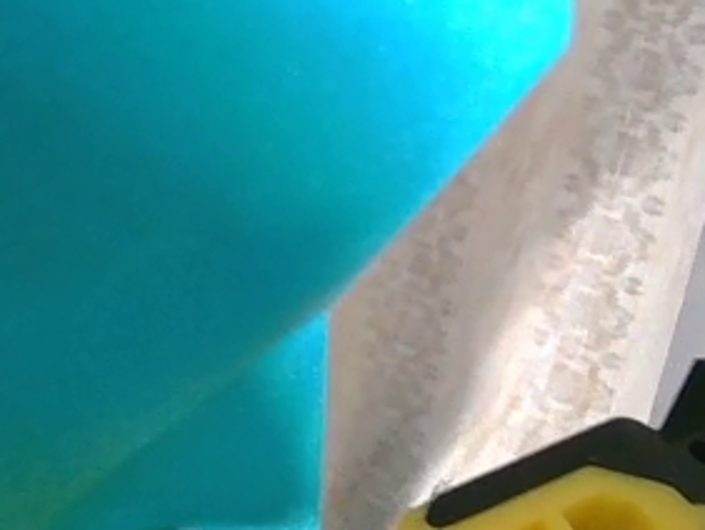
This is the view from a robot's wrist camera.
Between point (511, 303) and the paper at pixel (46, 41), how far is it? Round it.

0.17m

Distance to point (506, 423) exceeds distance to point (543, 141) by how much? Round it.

0.04m

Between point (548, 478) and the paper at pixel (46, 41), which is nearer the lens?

the paper at pixel (46, 41)

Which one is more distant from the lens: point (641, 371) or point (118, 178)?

point (641, 371)

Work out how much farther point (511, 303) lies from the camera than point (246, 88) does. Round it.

0.15m

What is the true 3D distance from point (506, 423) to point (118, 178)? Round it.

0.19m

